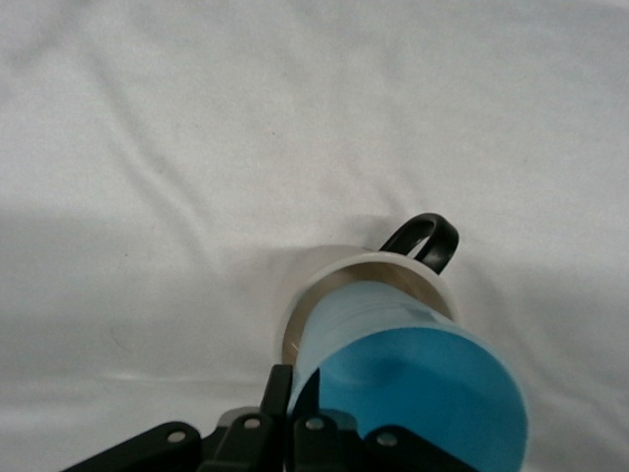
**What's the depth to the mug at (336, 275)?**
around 214 mm

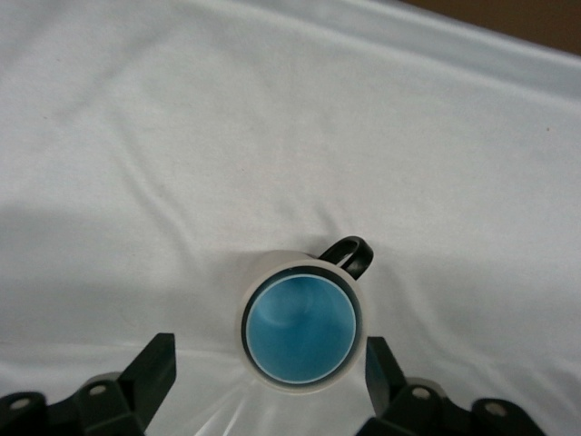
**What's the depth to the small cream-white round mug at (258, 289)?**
around 231 mm

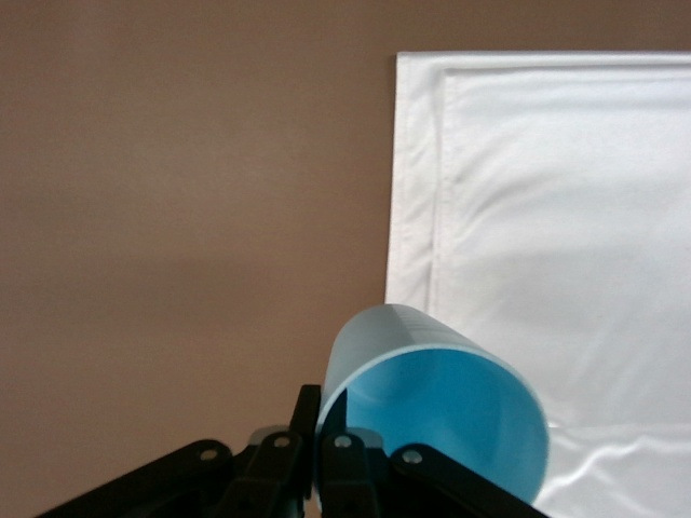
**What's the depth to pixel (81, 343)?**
around 444 mm

